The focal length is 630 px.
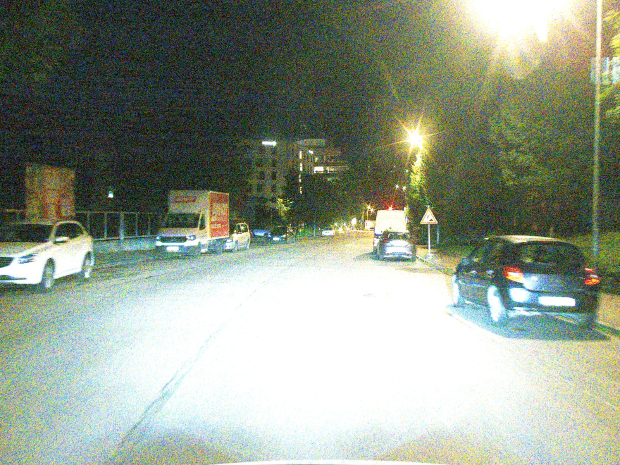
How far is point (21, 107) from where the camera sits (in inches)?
1309

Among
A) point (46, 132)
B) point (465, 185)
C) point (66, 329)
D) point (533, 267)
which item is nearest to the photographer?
point (66, 329)

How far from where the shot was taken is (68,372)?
6675 millimetres

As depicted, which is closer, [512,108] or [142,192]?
[512,108]

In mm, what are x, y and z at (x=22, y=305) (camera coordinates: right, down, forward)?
(-5663, 1372, 12282)

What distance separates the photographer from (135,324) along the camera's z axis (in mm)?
10061

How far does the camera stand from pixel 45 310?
1171cm

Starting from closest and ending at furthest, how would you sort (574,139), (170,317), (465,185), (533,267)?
(533,267), (170,317), (574,139), (465,185)

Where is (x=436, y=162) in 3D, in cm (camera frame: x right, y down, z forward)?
(782, -415, 3883)

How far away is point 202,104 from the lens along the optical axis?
39298mm

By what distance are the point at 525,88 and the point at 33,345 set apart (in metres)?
24.0

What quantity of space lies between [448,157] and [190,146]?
15.7 meters

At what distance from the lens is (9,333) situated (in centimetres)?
917

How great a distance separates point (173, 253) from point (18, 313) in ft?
58.0

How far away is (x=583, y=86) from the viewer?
24084 mm

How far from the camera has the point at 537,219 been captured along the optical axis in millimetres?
32894

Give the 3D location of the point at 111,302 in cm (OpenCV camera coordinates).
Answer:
(-412, 138, 1294)

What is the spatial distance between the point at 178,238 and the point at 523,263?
818 inches

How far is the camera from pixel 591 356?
8.07m

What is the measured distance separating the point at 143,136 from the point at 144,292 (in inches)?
991

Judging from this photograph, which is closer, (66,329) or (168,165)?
(66,329)

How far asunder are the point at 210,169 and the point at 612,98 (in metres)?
25.1

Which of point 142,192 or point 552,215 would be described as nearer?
point 552,215
